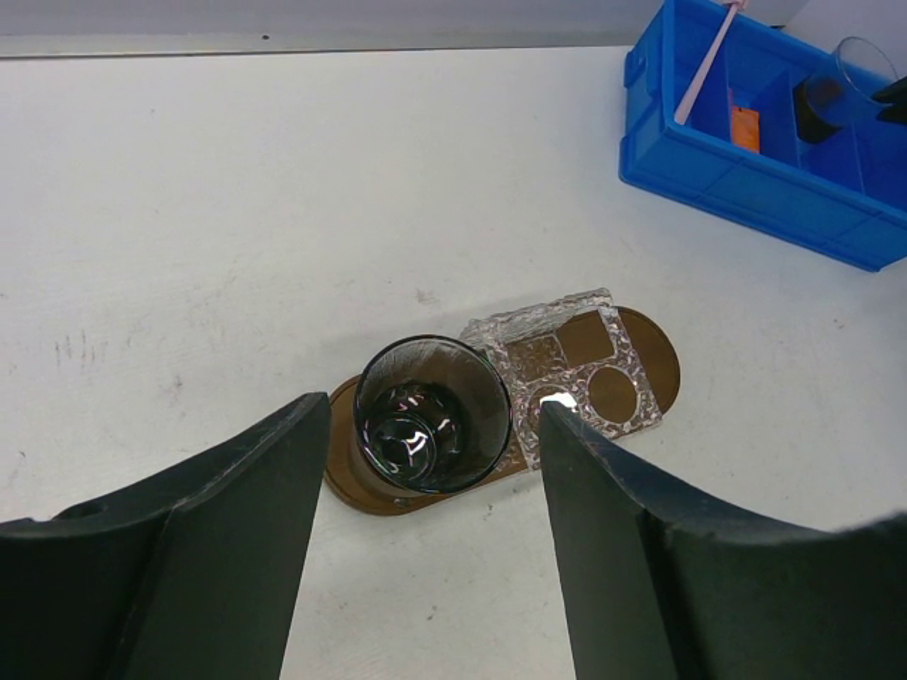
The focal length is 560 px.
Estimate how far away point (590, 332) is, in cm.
35.9
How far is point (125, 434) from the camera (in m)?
0.36
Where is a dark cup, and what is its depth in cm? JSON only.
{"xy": [432, 403], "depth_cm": 33.4}
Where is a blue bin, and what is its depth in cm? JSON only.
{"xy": [829, 197], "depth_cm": 52.9}
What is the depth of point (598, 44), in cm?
67.4
